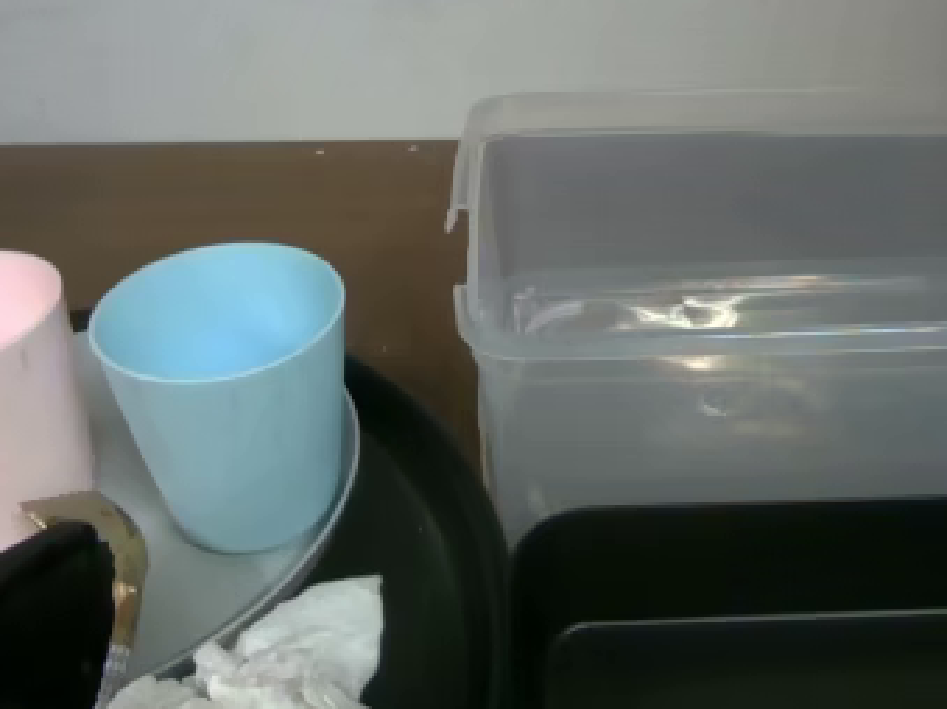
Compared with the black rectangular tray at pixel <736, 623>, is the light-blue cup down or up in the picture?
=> up
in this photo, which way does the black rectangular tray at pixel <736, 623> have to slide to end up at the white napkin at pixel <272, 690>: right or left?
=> left
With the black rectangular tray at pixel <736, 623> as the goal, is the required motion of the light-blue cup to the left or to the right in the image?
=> right
